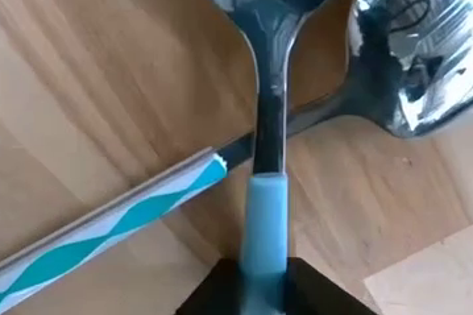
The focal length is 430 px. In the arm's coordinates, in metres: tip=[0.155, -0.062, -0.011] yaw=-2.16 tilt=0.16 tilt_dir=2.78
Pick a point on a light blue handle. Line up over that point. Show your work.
Light blue handle: at (266, 224)
Where the gripper would land: (261, 277)
Offset right in the picture ≈ 0.000 m
Offset up in the picture ≈ 0.020 m
Picture right, in the arm's axes = (cos(yaw), sin(yaw)) = (cos(-2.16), sin(-2.16)) = (-0.556, -0.831)
Picture up, in the arm's axes = (-sin(yaw), cos(yaw)) = (0.831, -0.556)
Move = offset right · picture right + offset up · picture up = 0.000 · (-0.556, -0.831) + 0.020 · (0.831, -0.556) = (0.017, -0.011) m
New position = tip + move = (0.155, -0.062) + (0.017, -0.011) = (0.172, -0.073) m
Distance to move = √(0.017² + (-0.011)²) = 0.02025 m
Lined up before the move (within 0.02 m)? 0.02025 ≥ 0.02, so no
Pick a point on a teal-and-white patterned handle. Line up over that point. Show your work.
Teal-and-white patterned handle: at (54, 277)
Where the gripper would land: (261, 277)
Offset right in the picture ≈ -0.053 m
Offset up in the picture ≈ 0.000 m
Picture right, in the arm's axes = (cos(yaw), sin(yaw)) = (cos(-2.16), sin(-2.16)) = (-0.556, -0.831)
Picture up, in the arm's axes = (-sin(yaw), cos(yaw)) = (0.831, -0.556)
Move = offset right · picture right + offset up · picture up = -0.053 · (-0.556, -0.831) + 0.000 · (0.831, -0.556) = (0.029, 0.044) m
New position = tip + move = (0.155, -0.062) + (0.029, 0.044) = (0.184, -0.018) m
Distance to move = √(0.029² + 0.044²) = 0.053 m
Lined up before the move (within 0.02 m)? 0.053 ≥ 0.02, so no
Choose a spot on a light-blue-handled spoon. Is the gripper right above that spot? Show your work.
Light-blue-handled spoon: at (266, 124)
Where the gripper would land: (261, 277)
Offset right in the picture ≈ -0.001 m
Offset up in the picture ≈ 0.041 m
Picture right, in the arm's axes = (cos(yaw), sin(yaw)) = (cos(-2.16), sin(-2.16)) = (-0.556, -0.831)
Picture up, in the arm's axes = (-sin(yaw), cos(yaw)) = (0.831, -0.556)
Move = offset right · picture right + offset up · picture up = -0.001 · (-0.556, -0.831) + 0.041 · (0.831, -0.556) = (0.035, -0.022) m
New position = tip + move = (0.155, -0.062) + (0.035, -0.022) = (0.190, -0.084) m
Distance to move = √(0.035² + (-0.022)²) = 0.041 m
Lined up (within 0.02 m)? 0.041 ≥ 0.02, so no
